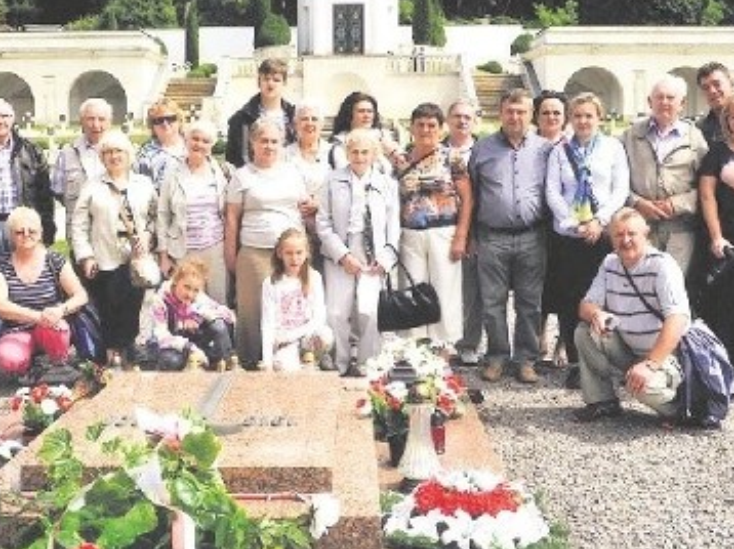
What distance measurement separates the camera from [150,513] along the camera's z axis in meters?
3.34

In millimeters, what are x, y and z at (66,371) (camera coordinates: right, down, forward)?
(-1724, 556, 6805)

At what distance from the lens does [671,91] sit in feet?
21.6

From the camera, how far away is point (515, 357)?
7.42 m

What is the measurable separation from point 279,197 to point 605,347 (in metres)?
1.97

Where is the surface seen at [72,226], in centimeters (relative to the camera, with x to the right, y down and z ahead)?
(-175, -29, 701)

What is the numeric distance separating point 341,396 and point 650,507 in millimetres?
1439

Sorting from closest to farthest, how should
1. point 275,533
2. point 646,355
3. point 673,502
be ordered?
1. point 275,533
2. point 673,502
3. point 646,355

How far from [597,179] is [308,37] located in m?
31.3

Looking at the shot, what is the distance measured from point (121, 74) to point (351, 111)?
31262 mm

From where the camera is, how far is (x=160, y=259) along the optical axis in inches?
280

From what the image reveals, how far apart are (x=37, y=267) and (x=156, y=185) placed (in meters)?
0.87

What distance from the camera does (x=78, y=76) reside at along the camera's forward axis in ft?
123

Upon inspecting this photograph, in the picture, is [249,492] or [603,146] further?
[603,146]

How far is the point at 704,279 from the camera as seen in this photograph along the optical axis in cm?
681

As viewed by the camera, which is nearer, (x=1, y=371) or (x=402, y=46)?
(x=1, y=371)

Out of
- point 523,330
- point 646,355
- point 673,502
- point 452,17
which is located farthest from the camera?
point 452,17

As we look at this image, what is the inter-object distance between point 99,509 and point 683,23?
47.3m

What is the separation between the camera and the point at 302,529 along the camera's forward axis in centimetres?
374

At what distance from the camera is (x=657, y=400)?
6.16 meters

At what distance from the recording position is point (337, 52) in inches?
1450

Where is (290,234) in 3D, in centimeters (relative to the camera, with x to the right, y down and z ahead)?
(-42, -22, 644)

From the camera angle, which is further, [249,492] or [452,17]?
[452,17]
